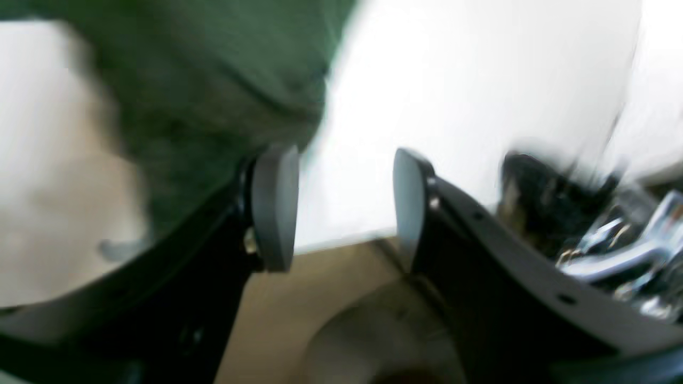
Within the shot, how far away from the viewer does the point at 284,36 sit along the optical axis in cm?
17.5

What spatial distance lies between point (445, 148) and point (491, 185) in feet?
0.264

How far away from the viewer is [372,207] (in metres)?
0.251

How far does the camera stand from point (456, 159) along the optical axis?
268mm

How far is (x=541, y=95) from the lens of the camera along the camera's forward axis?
283 millimetres

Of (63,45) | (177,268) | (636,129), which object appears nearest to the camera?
(177,268)

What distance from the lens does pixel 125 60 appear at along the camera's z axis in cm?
15.1

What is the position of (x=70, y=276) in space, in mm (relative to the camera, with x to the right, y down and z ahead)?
(-165, 51, 176)

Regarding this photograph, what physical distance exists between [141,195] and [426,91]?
21.3 cm

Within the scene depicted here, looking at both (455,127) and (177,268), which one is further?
(455,127)

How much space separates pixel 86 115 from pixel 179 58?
0.058 meters

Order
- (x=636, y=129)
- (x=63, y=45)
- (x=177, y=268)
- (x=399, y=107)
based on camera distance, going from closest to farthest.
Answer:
(x=177, y=268) → (x=63, y=45) → (x=399, y=107) → (x=636, y=129)

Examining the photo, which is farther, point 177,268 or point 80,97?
point 80,97

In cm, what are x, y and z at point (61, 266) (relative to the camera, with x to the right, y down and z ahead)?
(-16.7, 4.4, 17.2)

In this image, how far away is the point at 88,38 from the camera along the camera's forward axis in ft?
0.470

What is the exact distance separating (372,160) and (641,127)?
369mm

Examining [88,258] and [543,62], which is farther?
[543,62]

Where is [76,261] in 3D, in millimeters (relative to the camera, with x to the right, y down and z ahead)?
(-160, 41, 174)

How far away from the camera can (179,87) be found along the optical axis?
16.3cm

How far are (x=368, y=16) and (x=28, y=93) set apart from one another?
0.193 metres

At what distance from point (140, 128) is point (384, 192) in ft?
0.583

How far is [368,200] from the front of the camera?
0.807 ft

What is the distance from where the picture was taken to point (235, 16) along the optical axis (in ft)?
0.529
